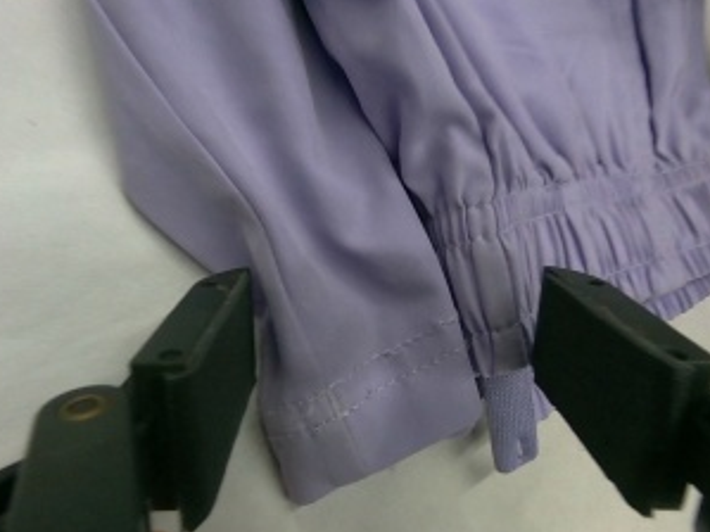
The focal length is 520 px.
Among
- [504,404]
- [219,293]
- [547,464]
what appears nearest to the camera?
[219,293]

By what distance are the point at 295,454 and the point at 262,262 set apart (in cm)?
3.4

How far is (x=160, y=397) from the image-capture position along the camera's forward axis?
6.2 centimetres

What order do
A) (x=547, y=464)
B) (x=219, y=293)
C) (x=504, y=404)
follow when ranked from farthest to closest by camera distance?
(x=547, y=464)
(x=504, y=404)
(x=219, y=293)

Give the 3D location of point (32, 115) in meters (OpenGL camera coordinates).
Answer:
(-0.062, 0.029, -0.099)

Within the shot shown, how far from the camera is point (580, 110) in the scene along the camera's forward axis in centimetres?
14.5

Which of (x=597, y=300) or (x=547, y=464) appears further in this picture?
(x=547, y=464)

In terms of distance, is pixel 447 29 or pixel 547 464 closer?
pixel 447 29

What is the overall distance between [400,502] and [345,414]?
0.142ft

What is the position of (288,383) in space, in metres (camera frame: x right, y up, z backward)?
(-0.012, -0.020, -0.089)

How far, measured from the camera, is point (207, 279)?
87 millimetres

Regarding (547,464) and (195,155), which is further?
(547,464)

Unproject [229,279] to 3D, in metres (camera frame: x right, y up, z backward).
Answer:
(-0.021, -0.002, -0.085)

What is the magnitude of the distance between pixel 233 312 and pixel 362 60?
0.055m

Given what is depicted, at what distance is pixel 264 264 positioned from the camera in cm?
9.0

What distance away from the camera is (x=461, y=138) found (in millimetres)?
102

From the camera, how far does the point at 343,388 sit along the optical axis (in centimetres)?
9.1

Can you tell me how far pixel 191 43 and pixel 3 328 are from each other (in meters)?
0.060

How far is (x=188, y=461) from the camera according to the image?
6.3cm

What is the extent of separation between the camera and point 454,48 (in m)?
0.108

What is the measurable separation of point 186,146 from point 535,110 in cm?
8.6

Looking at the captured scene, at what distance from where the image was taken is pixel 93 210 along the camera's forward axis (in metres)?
0.100
